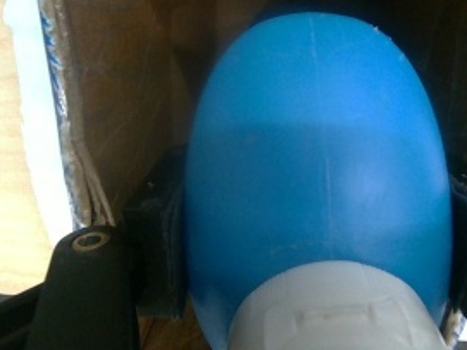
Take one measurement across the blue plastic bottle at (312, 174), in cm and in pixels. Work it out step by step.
Real size ≈ 5.3 cm
Endpoints: (186, 190), (442, 158)
Size in pixels = √((442 - 186)² + (190 - 158)²) = 258 px
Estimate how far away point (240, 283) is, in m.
0.069
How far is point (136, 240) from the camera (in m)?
0.071
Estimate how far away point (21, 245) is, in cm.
31.6
